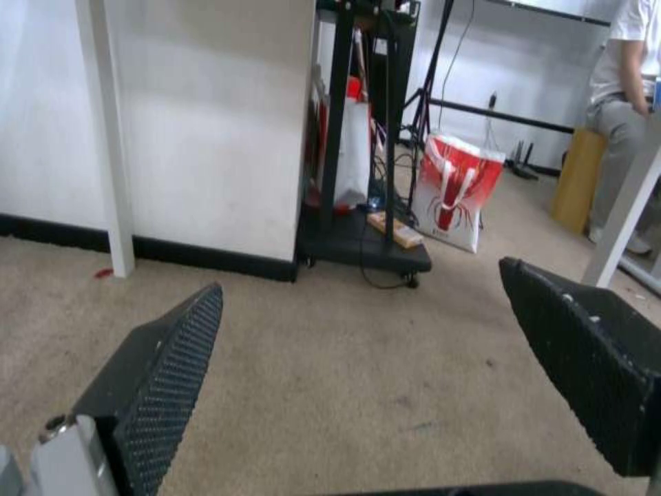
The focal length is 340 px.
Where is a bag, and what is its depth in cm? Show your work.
Location: (458, 178)
Edge pixels: (417, 180), (485, 201)
Apparent span = √((485 − 417)² + (201 − 180)²) = 71 px
Physical span ≈ 25.7 cm
Distance from the camera = focal length × physical span ÷ apparent span = 340 × 25.7 ÷ 71 = 123.1 cm
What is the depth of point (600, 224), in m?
1.672
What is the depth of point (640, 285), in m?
1.348
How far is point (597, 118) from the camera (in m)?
1.663
